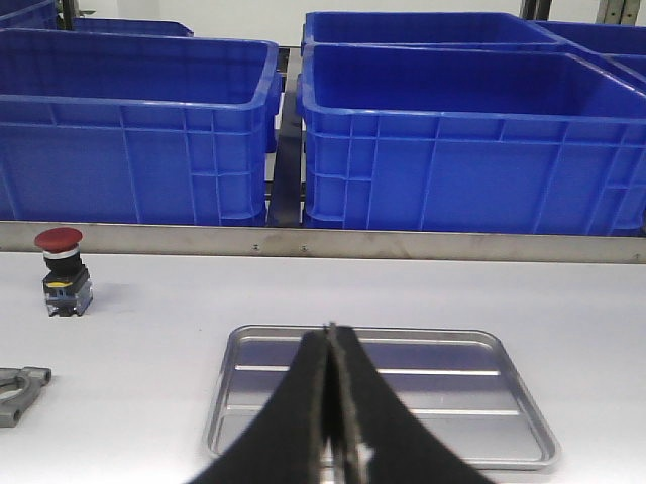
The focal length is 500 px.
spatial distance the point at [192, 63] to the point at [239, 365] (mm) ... 546
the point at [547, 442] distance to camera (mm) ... 340
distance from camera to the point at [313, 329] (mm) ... 454
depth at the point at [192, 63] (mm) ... 783
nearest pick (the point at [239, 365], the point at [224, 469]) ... point at [224, 469]
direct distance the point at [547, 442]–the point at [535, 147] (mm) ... 317
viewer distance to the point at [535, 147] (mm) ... 541
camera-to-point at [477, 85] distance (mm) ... 811
